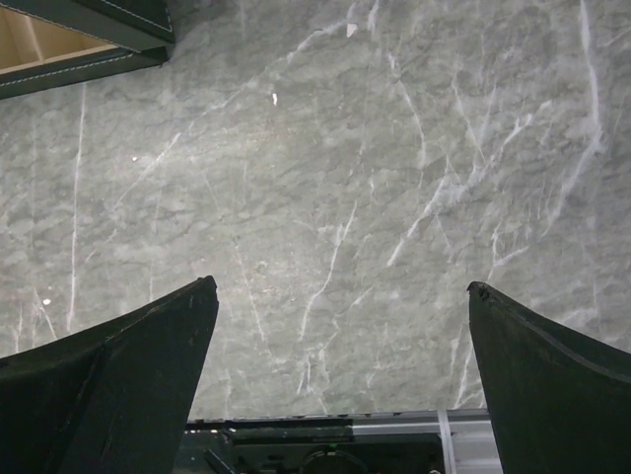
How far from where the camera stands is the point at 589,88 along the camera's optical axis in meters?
0.28

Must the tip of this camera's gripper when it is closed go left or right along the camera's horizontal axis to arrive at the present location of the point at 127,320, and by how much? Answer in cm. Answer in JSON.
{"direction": "left", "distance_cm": 5.4}

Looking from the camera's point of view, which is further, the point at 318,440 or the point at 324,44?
the point at 318,440

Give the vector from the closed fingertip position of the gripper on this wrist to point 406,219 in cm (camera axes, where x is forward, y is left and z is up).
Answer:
(18.1, -6.3, 3.1)

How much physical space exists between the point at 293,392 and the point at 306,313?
0.266 feet

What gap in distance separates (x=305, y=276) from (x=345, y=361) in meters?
0.09

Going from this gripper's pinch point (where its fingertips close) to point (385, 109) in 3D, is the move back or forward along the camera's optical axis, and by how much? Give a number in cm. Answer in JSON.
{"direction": "forward", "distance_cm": 16.3}

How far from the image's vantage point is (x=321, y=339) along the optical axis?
37.4cm

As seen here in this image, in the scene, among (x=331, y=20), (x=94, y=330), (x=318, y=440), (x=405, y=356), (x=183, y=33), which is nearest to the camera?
(x=94, y=330)

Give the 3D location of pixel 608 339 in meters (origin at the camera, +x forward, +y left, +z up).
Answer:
(0.321, -0.236, -0.082)

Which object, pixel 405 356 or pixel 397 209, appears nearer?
pixel 397 209

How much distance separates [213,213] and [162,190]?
4.7cm

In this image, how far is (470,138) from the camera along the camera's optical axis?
0.30m

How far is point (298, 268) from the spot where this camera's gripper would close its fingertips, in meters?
0.21

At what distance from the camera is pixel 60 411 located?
7.6cm

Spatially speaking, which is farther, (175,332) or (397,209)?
(397,209)

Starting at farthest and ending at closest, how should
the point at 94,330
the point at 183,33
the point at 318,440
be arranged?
the point at 318,440, the point at 183,33, the point at 94,330

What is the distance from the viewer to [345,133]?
1.059ft

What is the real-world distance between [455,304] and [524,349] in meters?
0.26

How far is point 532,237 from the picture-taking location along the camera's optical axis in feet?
1.03

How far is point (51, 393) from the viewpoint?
0.07 metres

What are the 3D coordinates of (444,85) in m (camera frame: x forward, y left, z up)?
(0.299, -0.092, 0.109)

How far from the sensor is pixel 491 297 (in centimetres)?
11.9

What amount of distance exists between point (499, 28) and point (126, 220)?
1.085 ft

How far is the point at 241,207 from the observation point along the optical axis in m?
0.36

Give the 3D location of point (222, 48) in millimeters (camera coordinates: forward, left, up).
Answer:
(326, 69, 140)

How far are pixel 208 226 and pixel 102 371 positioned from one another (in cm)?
28.6
